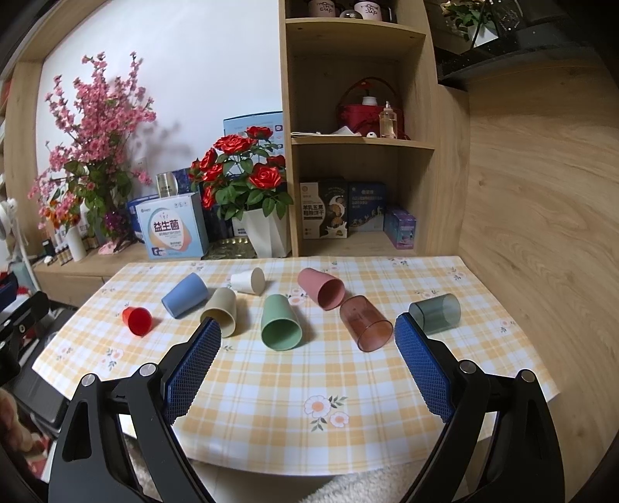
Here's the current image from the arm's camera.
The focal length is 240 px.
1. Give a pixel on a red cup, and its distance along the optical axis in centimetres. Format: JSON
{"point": [137, 320], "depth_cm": 41.7}
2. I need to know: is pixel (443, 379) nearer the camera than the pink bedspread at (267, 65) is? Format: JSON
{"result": null}
